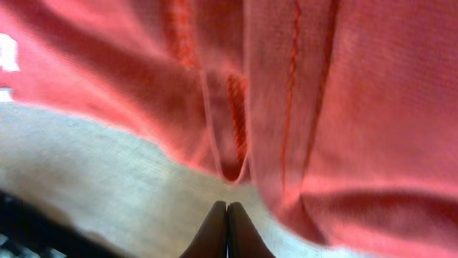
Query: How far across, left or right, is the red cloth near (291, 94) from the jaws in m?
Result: Roughly 0.02 m to the right for the red cloth.
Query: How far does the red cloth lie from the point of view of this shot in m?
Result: About 0.07 m from the camera.
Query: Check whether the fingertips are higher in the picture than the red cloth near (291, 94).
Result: No.
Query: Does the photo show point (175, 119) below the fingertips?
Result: No.
